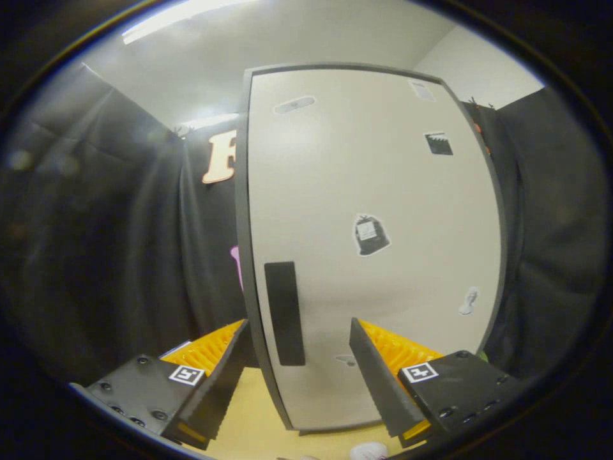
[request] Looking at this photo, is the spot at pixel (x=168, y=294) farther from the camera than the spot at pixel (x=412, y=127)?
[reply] yes
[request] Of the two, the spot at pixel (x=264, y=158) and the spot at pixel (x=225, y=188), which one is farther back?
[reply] the spot at pixel (x=225, y=188)
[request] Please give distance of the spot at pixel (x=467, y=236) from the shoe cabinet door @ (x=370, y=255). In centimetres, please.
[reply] about 14.6 centimeters
